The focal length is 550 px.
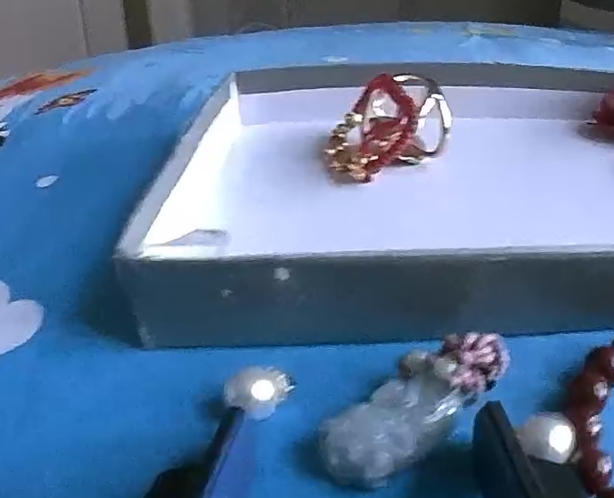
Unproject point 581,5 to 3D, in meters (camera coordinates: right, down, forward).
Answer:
(0.387, -0.363, 0.672)

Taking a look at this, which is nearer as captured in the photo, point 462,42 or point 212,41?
point 462,42

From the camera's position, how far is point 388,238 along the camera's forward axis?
0.644 ft

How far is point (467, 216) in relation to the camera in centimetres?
20.5

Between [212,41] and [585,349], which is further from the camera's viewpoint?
[212,41]

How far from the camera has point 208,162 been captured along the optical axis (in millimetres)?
236

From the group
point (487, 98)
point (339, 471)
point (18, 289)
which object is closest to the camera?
point (339, 471)

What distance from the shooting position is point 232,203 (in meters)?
0.225

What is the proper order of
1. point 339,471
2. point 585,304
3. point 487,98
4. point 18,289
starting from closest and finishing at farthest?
point 339,471 → point 585,304 → point 18,289 → point 487,98

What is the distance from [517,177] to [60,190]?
8.81 inches

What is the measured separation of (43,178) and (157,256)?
7.11 inches

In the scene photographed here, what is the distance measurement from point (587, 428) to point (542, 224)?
100 mm

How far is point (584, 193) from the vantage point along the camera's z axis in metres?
0.212

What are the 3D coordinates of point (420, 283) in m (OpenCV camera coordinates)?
(0.029, 0.009, 0.139)

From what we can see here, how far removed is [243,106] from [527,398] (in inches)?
8.51

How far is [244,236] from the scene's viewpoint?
20.5cm

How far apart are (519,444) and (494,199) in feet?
0.449

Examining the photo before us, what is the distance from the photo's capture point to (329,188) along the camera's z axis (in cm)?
22.9

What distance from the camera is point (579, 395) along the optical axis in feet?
0.401

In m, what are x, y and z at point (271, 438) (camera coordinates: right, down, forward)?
(-0.010, 0.047, 0.131)

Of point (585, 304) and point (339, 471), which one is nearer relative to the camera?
point (339, 471)

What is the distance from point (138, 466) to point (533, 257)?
4.49 inches

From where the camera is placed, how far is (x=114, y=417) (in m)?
0.141
